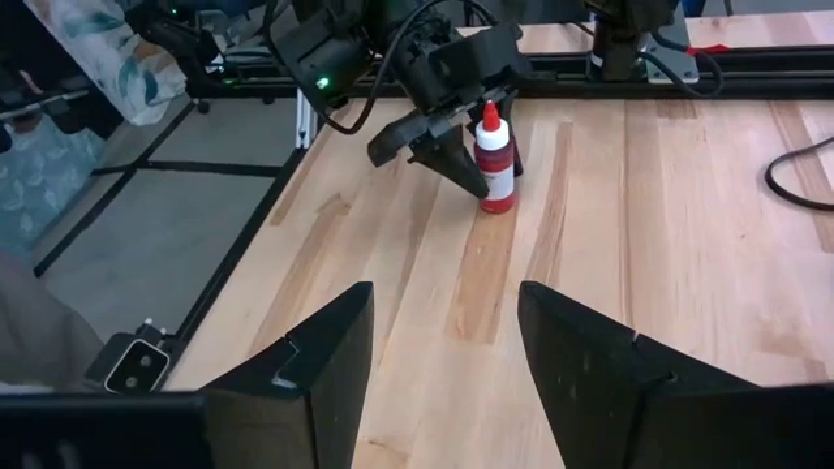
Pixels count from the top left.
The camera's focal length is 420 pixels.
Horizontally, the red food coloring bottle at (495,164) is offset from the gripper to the right.
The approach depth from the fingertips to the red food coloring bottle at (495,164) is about 11.1 inches.
